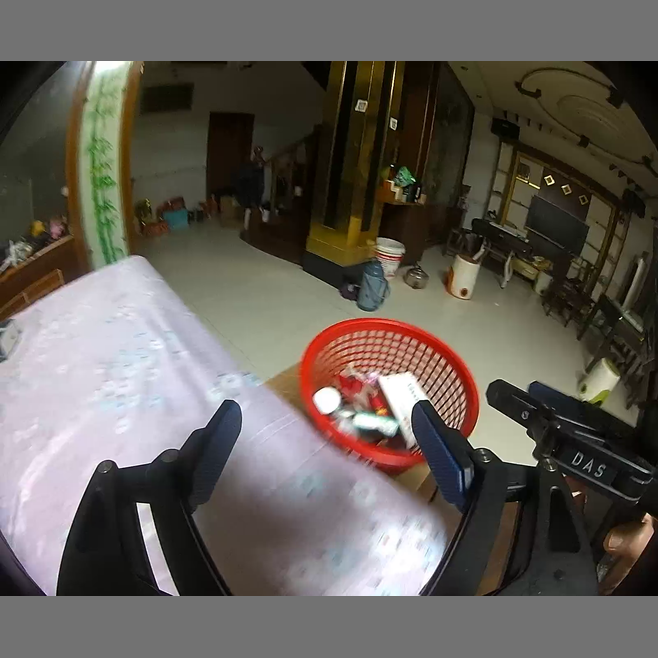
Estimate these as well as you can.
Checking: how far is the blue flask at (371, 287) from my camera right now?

The depth is 1.687 meters.

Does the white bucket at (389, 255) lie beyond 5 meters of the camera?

Nope.

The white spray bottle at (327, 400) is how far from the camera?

Roughly 0.276 meters.

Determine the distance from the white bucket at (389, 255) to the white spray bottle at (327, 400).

The distance is about 2.082 meters.

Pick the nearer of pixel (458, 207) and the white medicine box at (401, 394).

That's the white medicine box at (401, 394).

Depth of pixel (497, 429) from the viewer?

Maybe 1.063 meters.

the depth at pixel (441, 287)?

That's 2.361 meters.

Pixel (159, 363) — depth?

0.261 meters.

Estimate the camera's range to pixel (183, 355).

0.268 meters or so.

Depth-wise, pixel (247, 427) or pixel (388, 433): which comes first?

Pixel (247, 427), it seems.

